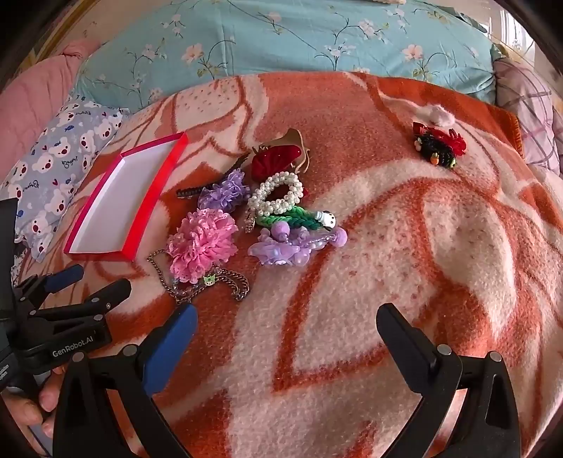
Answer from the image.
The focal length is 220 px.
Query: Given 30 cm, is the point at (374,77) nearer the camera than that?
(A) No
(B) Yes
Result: (A)
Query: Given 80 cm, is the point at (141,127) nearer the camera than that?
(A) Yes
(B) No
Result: (A)
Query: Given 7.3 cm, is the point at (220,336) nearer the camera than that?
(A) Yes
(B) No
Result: (B)
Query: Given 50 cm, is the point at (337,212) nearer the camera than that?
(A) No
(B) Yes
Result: (B)
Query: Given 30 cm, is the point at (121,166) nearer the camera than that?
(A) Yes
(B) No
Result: (B)
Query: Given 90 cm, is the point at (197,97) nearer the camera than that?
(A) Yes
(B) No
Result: (A)
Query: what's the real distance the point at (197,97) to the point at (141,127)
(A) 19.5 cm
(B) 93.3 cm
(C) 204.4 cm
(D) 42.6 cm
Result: (A)
